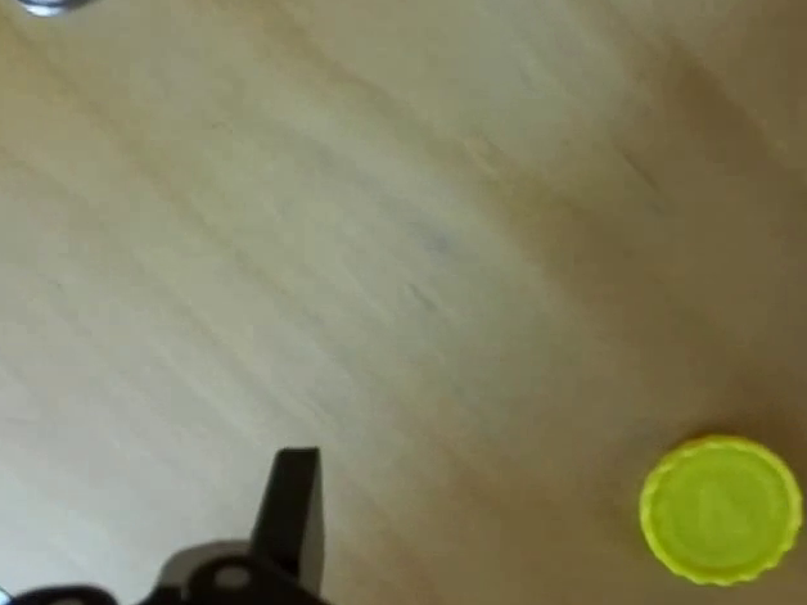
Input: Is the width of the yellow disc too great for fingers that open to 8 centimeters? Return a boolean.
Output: false
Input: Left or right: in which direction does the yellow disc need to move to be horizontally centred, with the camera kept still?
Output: left
